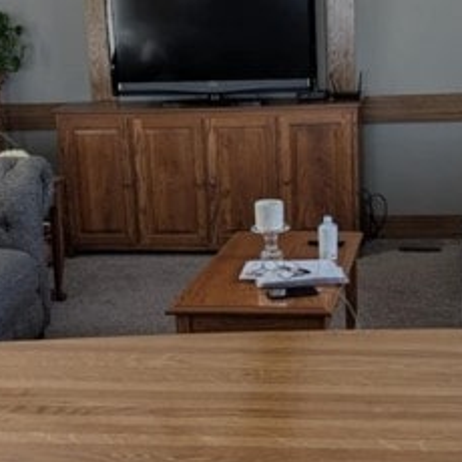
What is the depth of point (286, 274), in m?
3.426
